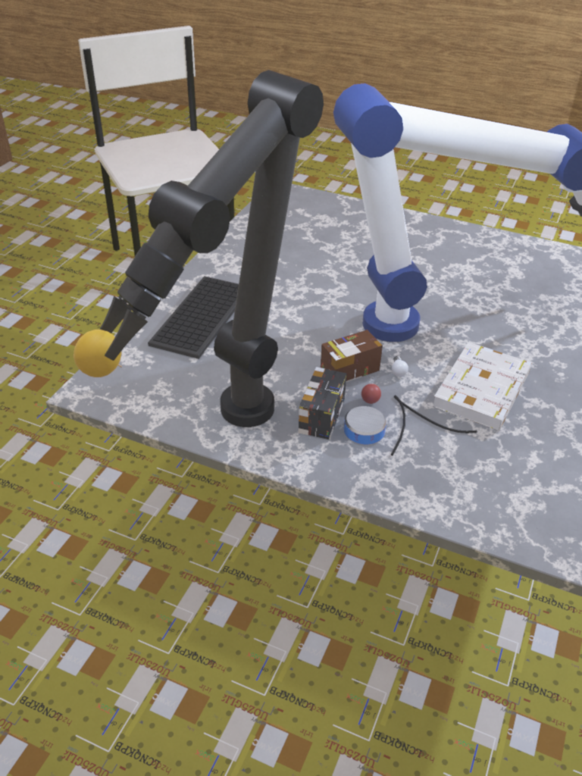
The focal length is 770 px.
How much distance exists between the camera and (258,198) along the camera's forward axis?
1.34m

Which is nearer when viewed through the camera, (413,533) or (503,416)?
(413,533)

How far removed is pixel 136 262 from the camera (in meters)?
1.18

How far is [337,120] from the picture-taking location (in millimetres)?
1519

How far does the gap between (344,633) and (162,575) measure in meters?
0.50

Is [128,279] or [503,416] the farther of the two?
[503,416]

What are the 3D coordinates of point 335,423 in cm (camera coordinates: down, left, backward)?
(7.3, -9.2, -159.7)

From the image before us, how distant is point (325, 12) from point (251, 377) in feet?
9.95

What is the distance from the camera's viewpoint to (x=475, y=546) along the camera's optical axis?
137.5cm

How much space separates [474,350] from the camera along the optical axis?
175.1 centimetres

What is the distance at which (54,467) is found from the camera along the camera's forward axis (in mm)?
2342

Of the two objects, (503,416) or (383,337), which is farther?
(383,337)

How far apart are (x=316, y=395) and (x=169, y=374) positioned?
0.36 meters

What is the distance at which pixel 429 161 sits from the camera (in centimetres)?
398.8

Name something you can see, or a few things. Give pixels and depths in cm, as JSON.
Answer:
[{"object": "keyboard", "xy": [198, 318], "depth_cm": 184.8}]

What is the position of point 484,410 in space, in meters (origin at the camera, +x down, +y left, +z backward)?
(0.046, -0.401, -1.600)

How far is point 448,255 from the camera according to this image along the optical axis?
6.931ft

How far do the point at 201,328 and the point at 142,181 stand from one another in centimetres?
117.0
